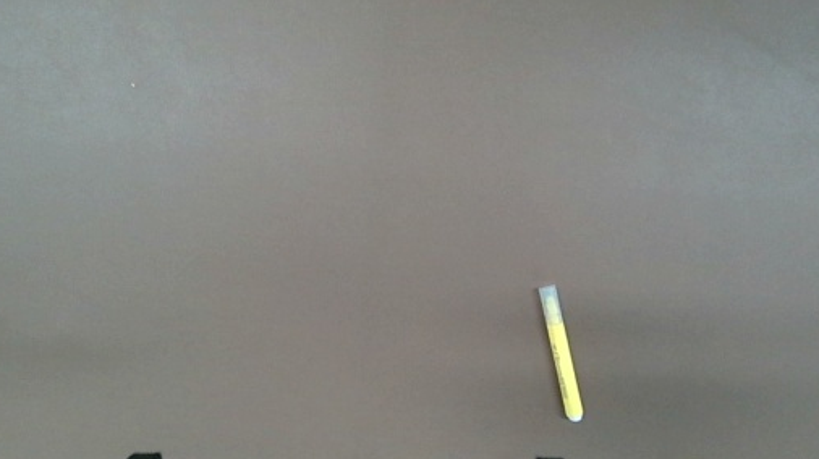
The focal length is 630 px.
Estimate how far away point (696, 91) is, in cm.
55.7
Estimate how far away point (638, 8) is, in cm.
54.7
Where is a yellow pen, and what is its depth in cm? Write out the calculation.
Position in the image: (549, 294)
Edge pixels: (546, 287), (576, 421)
Apparent span = sqrt((576 - 546)^2 + (421 - 287)^2) = 137 px
Physical span: about 13.1 cm
Depth = focal length * physical span / apparent span = 630 * 13.1 / 137 = 60.2 cm
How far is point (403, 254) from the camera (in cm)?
56.9
